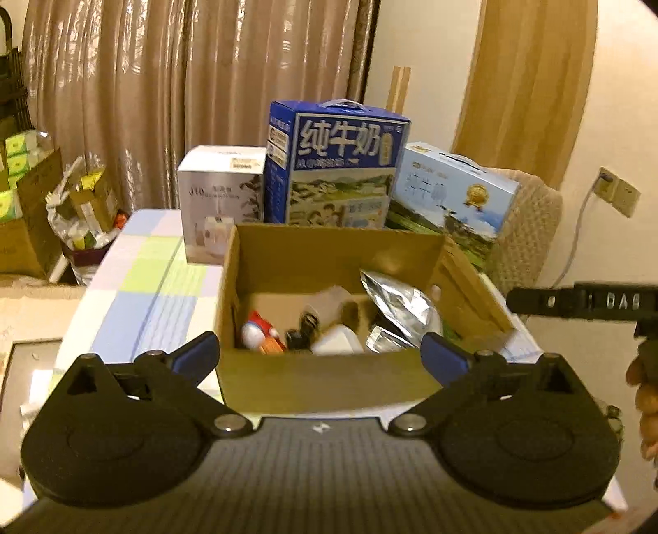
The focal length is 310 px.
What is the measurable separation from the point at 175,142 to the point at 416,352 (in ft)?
4.691

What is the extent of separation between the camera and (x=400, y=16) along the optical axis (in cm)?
86.5

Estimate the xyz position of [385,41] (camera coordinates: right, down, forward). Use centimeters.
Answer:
(26.6, -90.6, 101.8)

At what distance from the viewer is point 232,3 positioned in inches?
38.00

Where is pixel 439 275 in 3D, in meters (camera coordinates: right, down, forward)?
(0.198, 0.026, 0.486)

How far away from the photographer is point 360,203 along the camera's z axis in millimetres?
543

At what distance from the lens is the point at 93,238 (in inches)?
33.88

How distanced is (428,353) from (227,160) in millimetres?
427

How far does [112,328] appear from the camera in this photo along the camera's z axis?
37.2 centimetres

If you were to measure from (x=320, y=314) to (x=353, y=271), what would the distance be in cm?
9.1

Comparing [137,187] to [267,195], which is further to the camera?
[137,187]

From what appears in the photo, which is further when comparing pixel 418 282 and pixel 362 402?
pixel 418 282

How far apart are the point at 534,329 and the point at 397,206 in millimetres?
752

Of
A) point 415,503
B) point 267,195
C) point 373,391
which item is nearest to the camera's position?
point 415,503

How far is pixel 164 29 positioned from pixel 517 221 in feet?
5.247

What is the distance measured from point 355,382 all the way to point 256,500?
27.2 centimetres

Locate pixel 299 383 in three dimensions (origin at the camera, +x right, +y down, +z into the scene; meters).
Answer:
(-0.021, 0.119, 0.279)

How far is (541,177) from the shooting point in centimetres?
76.8

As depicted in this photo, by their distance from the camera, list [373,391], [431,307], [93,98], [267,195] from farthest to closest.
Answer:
1. [93,98]
2. [267,195]
3. [431,307]
4. [373,391]

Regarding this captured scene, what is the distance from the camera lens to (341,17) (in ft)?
3.441

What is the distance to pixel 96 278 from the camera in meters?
0.442

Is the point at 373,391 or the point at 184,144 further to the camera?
the point at 184,144

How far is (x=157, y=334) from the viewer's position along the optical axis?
386 mm
